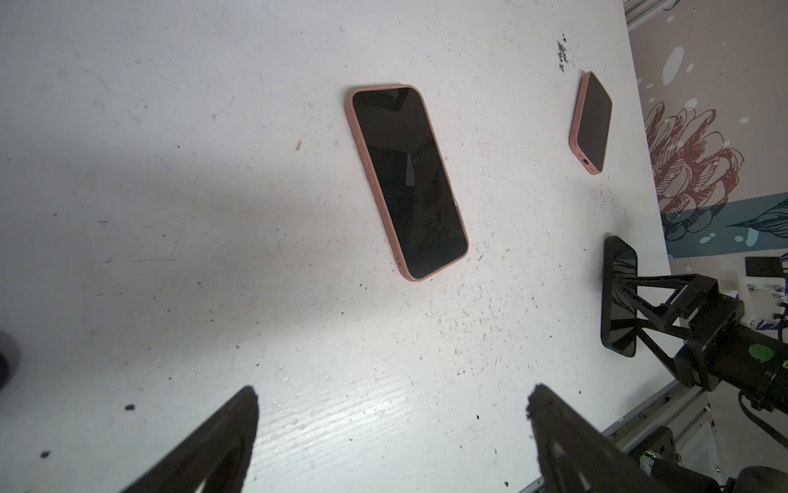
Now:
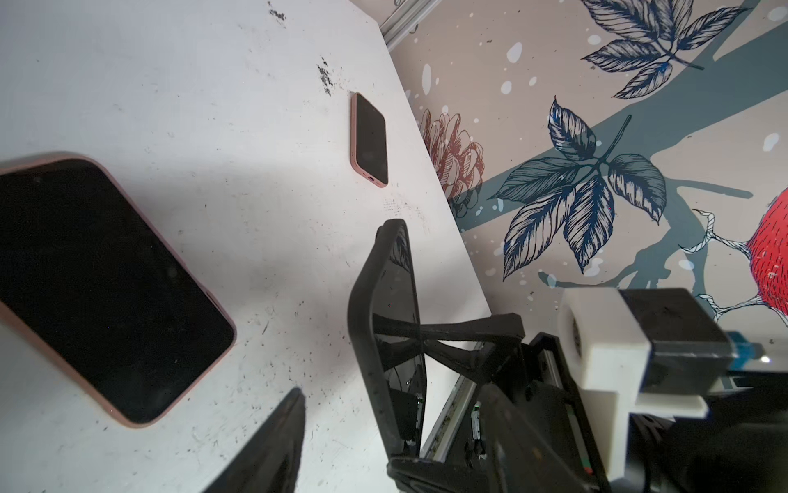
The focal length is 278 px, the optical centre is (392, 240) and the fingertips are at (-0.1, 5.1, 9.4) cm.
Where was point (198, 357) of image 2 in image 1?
[445, 251]
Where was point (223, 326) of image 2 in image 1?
[461, 237]
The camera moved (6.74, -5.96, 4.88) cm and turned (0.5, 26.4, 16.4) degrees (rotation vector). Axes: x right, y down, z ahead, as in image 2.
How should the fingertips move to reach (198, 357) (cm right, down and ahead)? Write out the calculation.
In image 1: (445, 251)
Lens distortion: small
Corrected for the turn = (445, 251) rotated by (-0.5, -26.4, -16.4) degrees = (318, 257)
Shift in x = 318 - 198 = 120 px
Pixels from centre = 318 - 392 = -74 px
Depth = (focal length * move right - pixels from centre * move ahead) / shift = (278 * 6.74 - (-74) * 4.88) / 120 = (1873.72 - (-361.12)) / 120 = 2234.84 / 120 = 18.6 cm
Right of the camera ~ -13.0 cm
Down from the camera ~ 7.4 cm
From the fingertips = (right, down, depth) - fingertips = (-13.0, 7.4, 18.6) - (-0.1, 5.1, 9.4) = (-12.9, 2.3, 9.2) cm
Would the fingertips close on that exact spot? no
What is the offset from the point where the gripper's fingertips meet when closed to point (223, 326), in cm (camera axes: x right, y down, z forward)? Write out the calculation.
In image 1: (461, 237)
Lens distortion: small
Corrected for the turn = (461, 237) rotated by (-0.5, -26.4, -16.4) degrees = (329, 239)
Shift in x = 329 - 223 = 106 px
Pixels from centre = 329 - 392 = -63 px
Depth = (focal length * move right - pixels from centre * move ahead) / shift = (278 * 6.74 - (-63) * 4.88) / 106 = (1873.72 - (-307.44)) / 106 = 2181.16 / 106 = 20.6 cm
Right of the camera ~ -12.5 cm
Down from the camera ~ 6.0 cm
From the fingertips = (right, down, depth) - fingertips = (-12.5, 6.0, 20.6) - (-0.1, 5.1, 9.4) = (-12.4, 0.9, 11.2) cm
Would the fingertips close on that exact spot? no
